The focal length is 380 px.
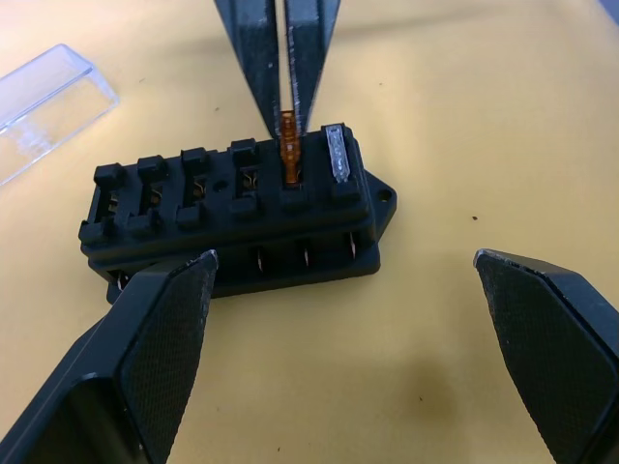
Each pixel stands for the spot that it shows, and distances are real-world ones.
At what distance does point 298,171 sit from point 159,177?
1.85 inches

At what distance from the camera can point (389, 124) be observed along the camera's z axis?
6.18 inches

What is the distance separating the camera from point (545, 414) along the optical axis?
0.235ft

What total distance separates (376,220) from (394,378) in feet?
0.163

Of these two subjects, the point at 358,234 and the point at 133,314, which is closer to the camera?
the point at 133,314

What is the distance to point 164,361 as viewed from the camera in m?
0.068

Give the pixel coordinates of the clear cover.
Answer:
[48,91]

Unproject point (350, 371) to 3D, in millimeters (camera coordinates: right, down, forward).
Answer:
(14, 43, 111)

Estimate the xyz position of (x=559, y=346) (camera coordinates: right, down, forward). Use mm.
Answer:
(47, 22, 68)

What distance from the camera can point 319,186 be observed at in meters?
0.110

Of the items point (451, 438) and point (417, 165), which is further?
point (417, 165)

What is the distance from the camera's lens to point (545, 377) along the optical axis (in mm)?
72

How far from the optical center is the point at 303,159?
11.4 centimetres

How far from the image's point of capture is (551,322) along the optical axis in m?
0.069

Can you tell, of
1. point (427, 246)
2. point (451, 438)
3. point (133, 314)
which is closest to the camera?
point (133, 314)

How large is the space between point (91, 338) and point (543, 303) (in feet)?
0.266

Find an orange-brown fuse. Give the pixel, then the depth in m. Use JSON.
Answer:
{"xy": [289, 155], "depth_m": 0.110}

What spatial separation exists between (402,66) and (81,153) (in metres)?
0.156

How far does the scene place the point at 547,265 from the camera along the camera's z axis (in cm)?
7.9
